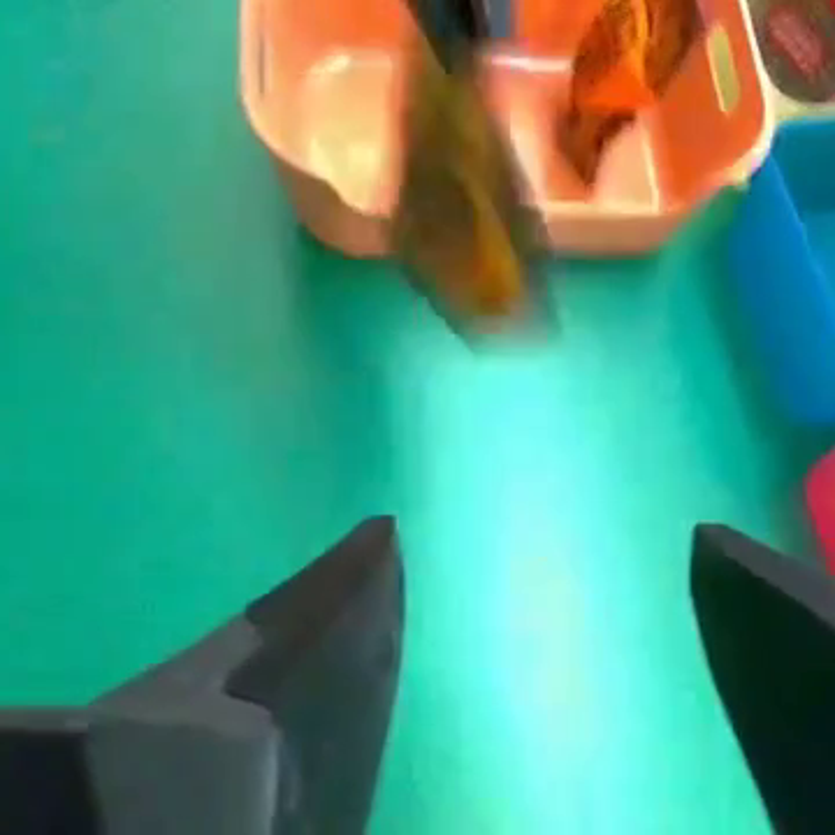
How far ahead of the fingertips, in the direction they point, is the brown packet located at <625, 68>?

About 23.7 centimeters along the axis.

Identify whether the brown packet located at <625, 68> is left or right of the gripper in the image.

right

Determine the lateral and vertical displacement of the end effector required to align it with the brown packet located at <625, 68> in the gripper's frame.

The gripper should go 4.6 centimeters to the right and 8.2 centimeters up.

